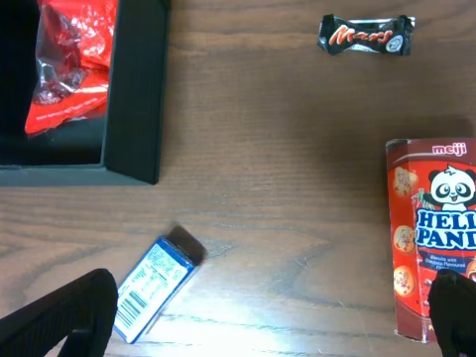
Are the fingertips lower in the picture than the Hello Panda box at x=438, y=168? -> yes
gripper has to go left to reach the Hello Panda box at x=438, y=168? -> no
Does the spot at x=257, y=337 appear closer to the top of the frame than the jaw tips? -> no
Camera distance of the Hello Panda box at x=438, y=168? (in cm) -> ~22.9 centimetres
